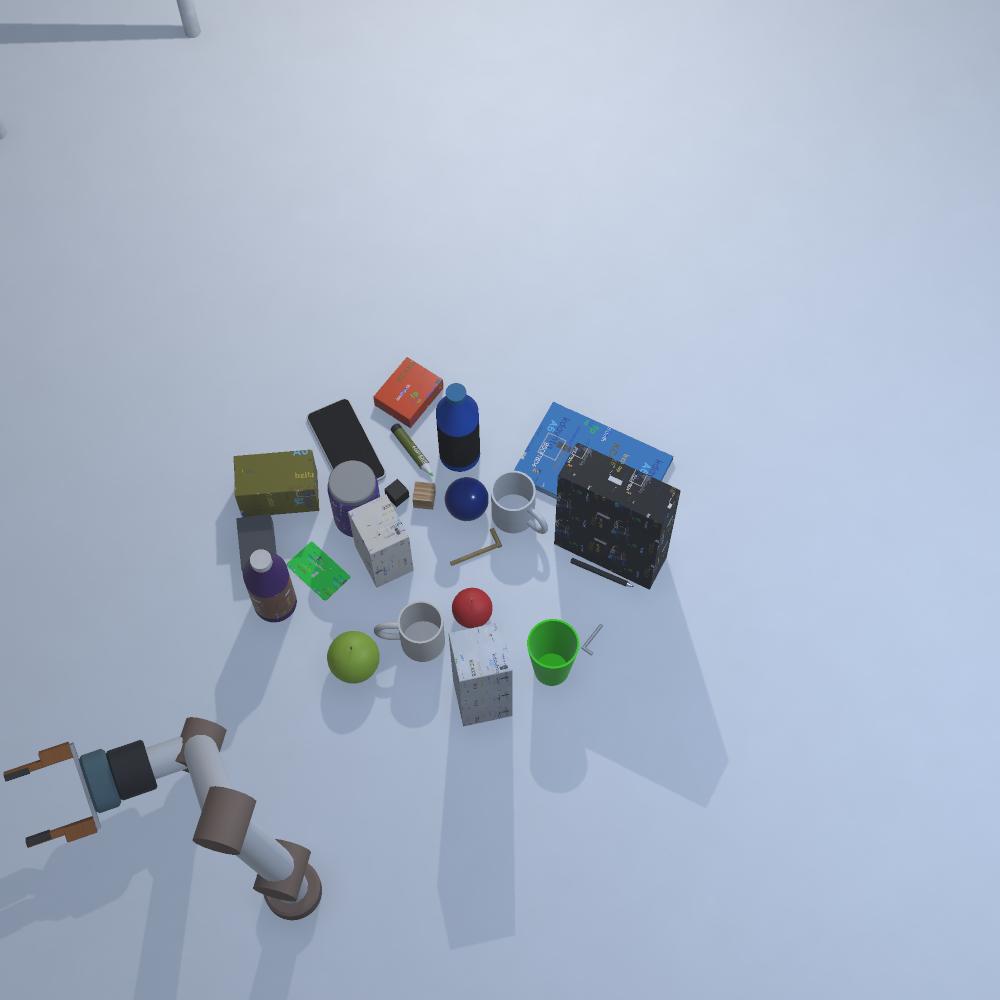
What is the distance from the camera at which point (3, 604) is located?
2.57 m

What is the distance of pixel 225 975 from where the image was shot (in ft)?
7.70

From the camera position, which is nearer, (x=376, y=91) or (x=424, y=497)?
(x=424, y=497)

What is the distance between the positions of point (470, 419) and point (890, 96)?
100.4 cm

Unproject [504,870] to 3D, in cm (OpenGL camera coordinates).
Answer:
(0.6, -51.5, -240.3)

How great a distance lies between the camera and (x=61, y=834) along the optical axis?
7.740 ft

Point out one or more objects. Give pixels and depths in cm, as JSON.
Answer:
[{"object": "box", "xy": [381, 540], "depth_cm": 247.4}]

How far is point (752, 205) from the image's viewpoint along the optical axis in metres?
2.86

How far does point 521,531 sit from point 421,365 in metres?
0.33

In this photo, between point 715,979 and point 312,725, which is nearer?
point 715,979

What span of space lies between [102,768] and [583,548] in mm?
757

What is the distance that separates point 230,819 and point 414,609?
543 mm

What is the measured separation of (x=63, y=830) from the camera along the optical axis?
2360 millimetres

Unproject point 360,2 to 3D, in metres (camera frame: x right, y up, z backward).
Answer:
(-0.246, 0.876, -3.045)

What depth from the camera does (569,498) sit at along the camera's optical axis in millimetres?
2436

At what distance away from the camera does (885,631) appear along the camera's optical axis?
2546 millimetres

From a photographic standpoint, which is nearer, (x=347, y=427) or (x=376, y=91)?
(x=347, y=427)

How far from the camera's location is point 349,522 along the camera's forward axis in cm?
255.9
